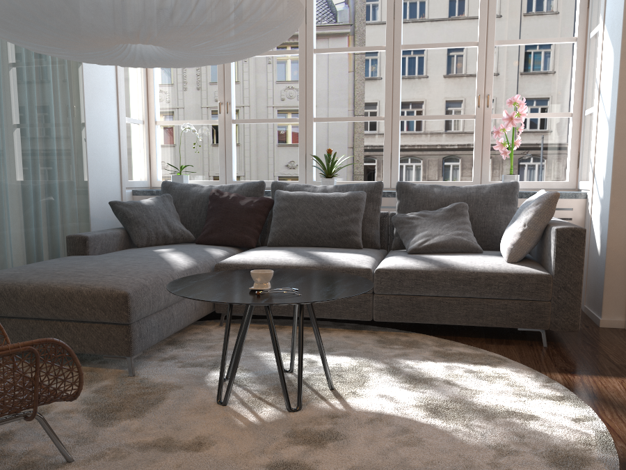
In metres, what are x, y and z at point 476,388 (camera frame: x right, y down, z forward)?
(0.70, 0.66, 2.61)

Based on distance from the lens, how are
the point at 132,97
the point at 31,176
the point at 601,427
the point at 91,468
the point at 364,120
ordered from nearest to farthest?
the point at 91,468 → the point at 601,427 → the point at 31,176 → the point at 364,120 → the point at 132,97

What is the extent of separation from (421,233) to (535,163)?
2126 inches

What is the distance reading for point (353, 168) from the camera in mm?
60036

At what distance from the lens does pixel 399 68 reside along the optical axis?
4.82m

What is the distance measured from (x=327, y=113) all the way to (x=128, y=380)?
59.2 metres

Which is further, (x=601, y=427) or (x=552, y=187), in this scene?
(x=552, y=187)

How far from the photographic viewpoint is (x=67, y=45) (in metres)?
2.60

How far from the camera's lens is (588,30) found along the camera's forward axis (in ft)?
14.8

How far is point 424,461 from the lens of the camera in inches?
75.5

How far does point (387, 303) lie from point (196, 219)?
67.4 inches

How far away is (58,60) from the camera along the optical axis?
13.4 feet

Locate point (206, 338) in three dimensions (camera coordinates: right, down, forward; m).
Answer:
(-0.60, 0.58, 3.43)

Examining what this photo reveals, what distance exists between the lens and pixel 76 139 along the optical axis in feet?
14.0

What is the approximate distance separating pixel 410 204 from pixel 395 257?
656mm

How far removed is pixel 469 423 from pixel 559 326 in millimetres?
1302

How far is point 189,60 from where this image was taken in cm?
295

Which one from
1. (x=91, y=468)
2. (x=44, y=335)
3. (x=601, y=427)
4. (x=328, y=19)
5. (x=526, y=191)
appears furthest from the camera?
(x=328, y=19)

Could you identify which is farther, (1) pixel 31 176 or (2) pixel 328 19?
(2) pixel 328 19

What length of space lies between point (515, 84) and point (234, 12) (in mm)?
56619

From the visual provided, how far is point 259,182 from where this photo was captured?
15.0 feet

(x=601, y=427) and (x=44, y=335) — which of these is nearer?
(x=601, y=427)

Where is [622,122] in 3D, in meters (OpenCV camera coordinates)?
(1.81, -0.65, 3.65)
